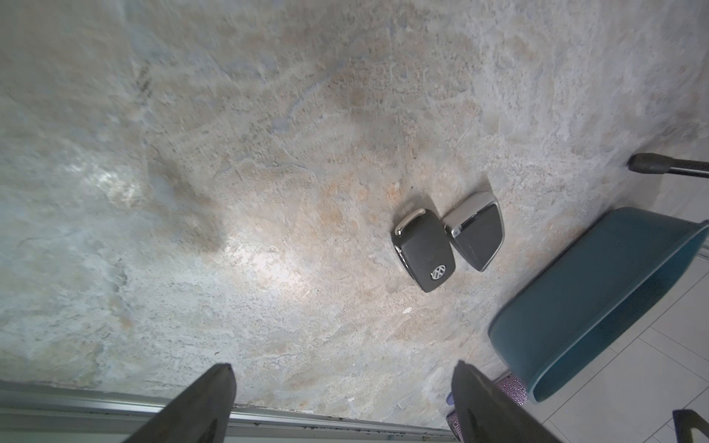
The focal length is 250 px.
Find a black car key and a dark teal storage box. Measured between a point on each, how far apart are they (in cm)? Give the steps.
Black car key: at (419, 239), depth: about 15.4 cm
Dark teal storage box: at (611, 275), depth: about 24.6 cm
Offset across the image: about 22.3 cm
Depth offset = 24.6 - 15.4 = 9.2 cm
Distance = sqrt(offset across the image^2 + depth offset^2) = sqrt(22.3^2 + 9.2^2) = 24.1 cm
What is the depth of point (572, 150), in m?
0.203
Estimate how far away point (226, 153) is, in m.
0.102
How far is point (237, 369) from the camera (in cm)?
16.2
